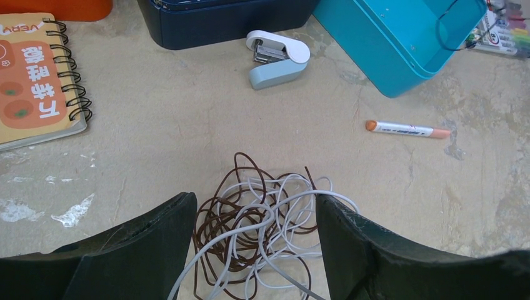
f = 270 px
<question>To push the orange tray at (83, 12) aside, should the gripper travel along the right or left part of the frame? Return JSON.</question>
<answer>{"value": "left"}</answer>
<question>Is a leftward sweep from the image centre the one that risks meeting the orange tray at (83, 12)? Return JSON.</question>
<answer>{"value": "yes"}</answer>
